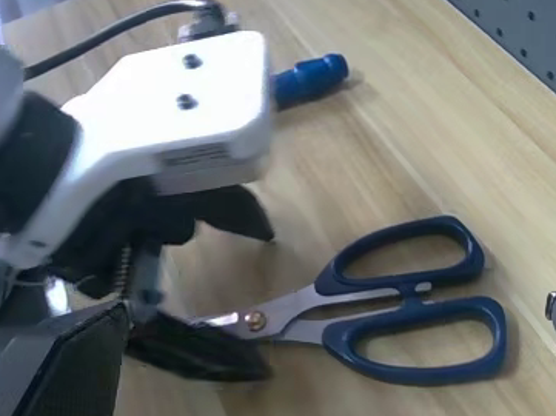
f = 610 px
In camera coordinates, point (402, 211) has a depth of 31 cm.
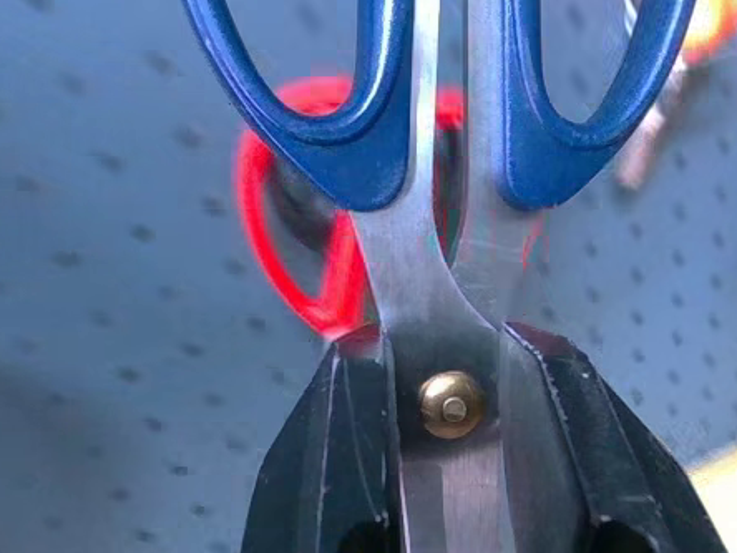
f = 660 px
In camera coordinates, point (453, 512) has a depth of 11 cm.
